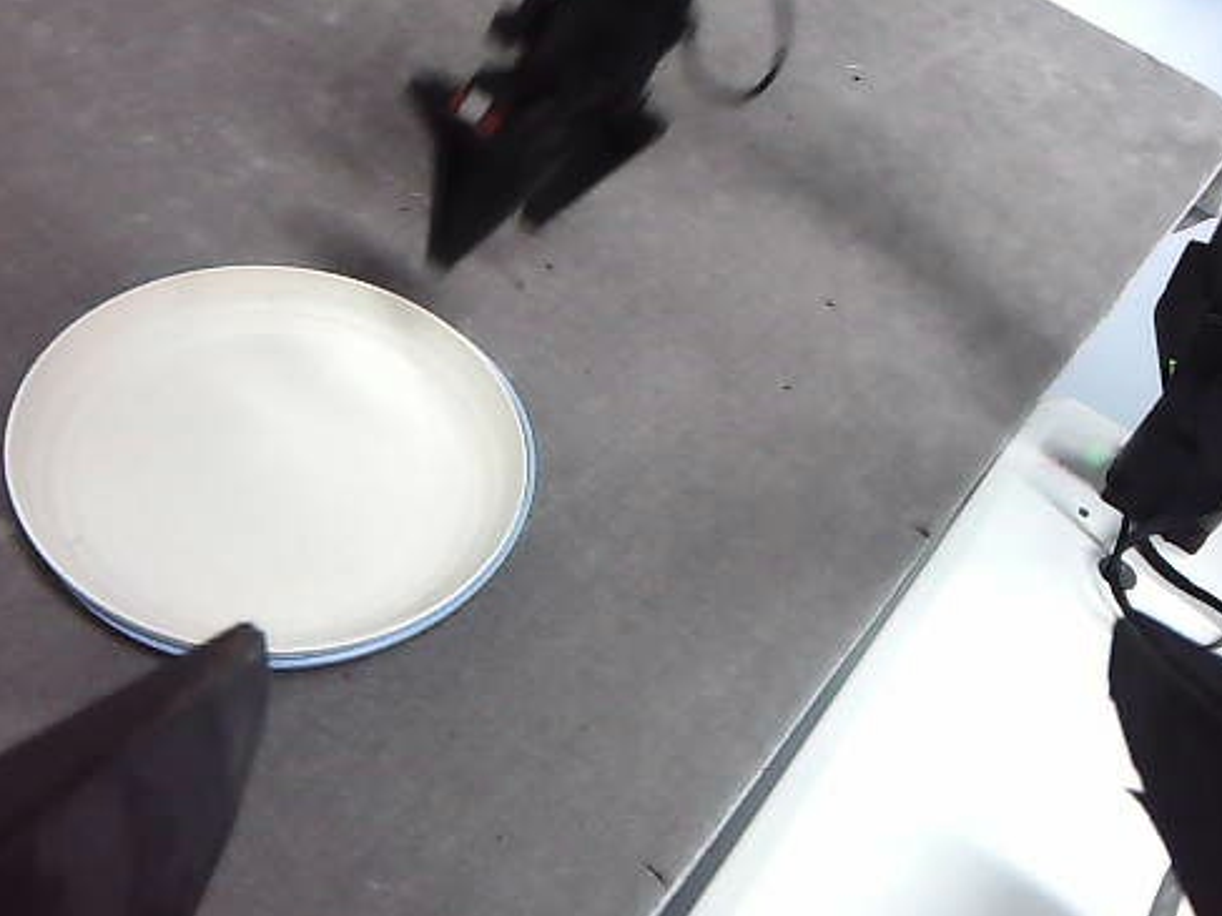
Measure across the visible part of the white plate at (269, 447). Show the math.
True span: about 21.4 cm
Edge pixels: (9, 426), (528, 502)
Span in pixels = sqrt((528 - 9)^2 + (502 - 426)^2) = 525 px
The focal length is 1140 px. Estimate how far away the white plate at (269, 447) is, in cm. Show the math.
Depth = focal length * true span / span in pixels = 1140 * 21.4 / 525 = 46.5 cm
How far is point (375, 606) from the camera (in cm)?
46.6
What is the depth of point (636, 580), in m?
0.508
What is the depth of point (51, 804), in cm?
8.7
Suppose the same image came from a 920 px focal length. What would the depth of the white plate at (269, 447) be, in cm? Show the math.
Depth = focal length * true span / span in pixels = 920 * 21.4 / 525 = 37.5 cm
